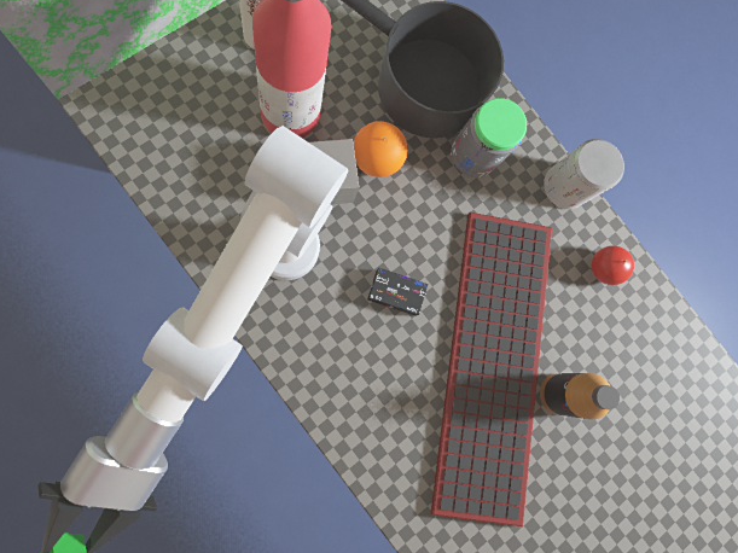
Q: What distance is the keyboard at (493, 372) from the camera at? Roughly is fine. Tell me briefly.
A: Roughly 863 mm.
Q: Depth to the bottle at (291, 57), please. Roughly is fine. Tell me briefly.
A: 664 mm from the camera.
Q: How far into the scene is pixel (524, 76), counting from the camera? Roughly is fine. Tell me briefly.
A: 2021 mm, roughly.
Q: Need depth of the pot at (433, 63) from the camera. Roughly is fine. Tell me briefly.
A: Close to 942 mm.
Q: In this picture, how far from the camera is pixel (6, 190)? Roughly is fine. Answer in a sentence.
A: It's roughly 1735 mm from the lens.
Q: Is it the case that pixel (499, 296) is closer to the camera than pixel (163, 401)?
A: no
Q: What's the camera's distance to pixel (725, 453)? Roughly is fine. Answer in a sentence.
A: The camera is 909 mm from pixel (725, 453).
